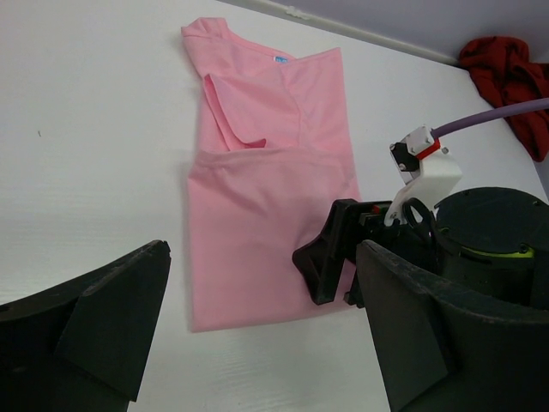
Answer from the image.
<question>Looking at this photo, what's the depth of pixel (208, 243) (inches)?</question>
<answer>Around 13.8 inches.</answer>
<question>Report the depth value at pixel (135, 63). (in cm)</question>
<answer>38.9 centimetres, roughly.</answer>
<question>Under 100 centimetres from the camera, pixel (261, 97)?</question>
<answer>yes</answer>
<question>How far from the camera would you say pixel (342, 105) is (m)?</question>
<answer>0.497 metres or so.</answer>
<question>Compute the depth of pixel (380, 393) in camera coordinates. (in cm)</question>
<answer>Its depth is about 36.8 centimetres.</answer>
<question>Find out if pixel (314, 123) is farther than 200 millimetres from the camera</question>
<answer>yes</answer>
